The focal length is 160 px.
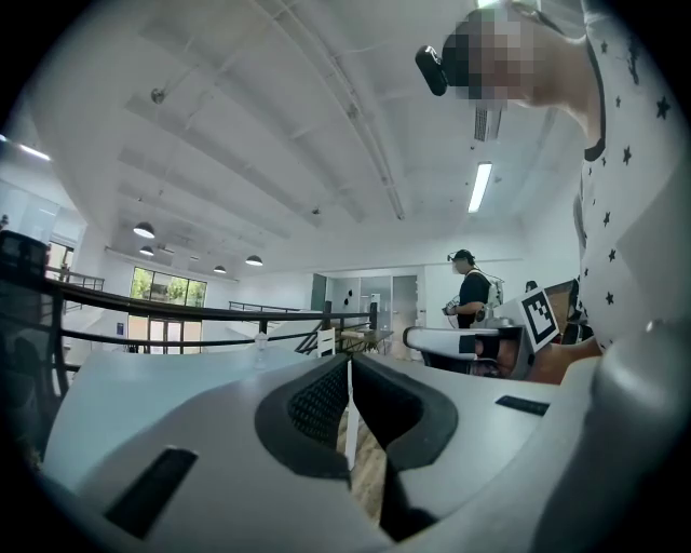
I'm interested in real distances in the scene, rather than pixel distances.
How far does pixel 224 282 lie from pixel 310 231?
15.597ft

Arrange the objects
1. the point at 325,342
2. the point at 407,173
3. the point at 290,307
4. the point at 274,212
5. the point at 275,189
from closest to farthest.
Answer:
the point at 325,342 < the point at 407,173 < the point at 275,189 < the point at 274,212 < the point at 290,307

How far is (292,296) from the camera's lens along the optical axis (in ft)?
17.60

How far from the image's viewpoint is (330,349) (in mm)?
1844

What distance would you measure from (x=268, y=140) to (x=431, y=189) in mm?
3242

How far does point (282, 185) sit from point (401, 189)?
2643 millimetres

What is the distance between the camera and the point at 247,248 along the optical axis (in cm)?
607.1

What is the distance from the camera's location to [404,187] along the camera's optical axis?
9.703ft

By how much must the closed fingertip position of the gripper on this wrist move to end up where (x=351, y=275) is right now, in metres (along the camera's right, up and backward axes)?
(0.141, -0.018, -6.034)

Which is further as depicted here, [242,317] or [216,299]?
[216,299]

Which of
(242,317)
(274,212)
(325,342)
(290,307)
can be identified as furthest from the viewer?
(290,307)

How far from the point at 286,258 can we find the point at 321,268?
5.205ft

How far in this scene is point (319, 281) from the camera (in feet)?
18.56

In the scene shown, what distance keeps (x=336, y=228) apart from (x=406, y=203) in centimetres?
231.8

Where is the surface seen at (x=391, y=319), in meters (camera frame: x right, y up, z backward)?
(1.564, -1.611, -5.596)

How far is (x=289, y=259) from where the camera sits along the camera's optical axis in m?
5.62

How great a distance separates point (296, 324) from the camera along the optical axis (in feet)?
11.89

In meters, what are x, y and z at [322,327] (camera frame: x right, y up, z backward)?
(-0.704, -1.505, -4.403)

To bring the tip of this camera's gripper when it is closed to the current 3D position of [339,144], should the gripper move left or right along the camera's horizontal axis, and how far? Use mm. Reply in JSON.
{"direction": "left", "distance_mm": 138}

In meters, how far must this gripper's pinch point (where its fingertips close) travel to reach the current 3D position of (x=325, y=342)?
1.79

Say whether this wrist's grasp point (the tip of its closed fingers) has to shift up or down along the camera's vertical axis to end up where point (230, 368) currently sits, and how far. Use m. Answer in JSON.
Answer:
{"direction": "down", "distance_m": 0.436}

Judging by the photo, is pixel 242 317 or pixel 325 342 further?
pixel 325 342

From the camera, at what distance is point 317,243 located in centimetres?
523.0

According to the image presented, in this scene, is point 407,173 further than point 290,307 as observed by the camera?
No

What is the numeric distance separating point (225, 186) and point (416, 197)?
14.755 ft

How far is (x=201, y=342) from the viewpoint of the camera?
2.645ft

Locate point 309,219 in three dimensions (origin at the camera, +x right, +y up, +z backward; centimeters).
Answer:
(-114.3, 163.0, -468.8)
